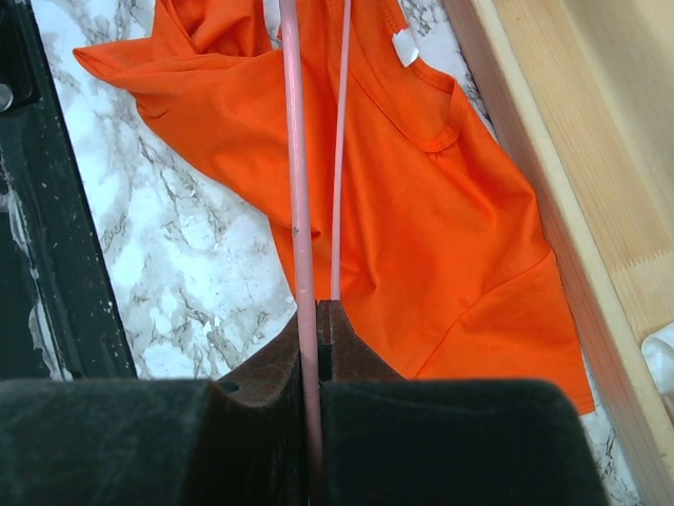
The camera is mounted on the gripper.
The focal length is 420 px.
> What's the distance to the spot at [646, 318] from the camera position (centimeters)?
roughly 33.1 cm
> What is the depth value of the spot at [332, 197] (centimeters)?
roughly 31.1 cm
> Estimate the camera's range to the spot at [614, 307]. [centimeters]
roughly 29.0 cm
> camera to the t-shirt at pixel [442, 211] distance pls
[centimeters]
roughly 32.6 cm
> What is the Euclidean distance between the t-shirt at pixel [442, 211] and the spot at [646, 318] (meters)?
roughly 0.187 m
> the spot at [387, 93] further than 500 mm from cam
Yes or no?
no
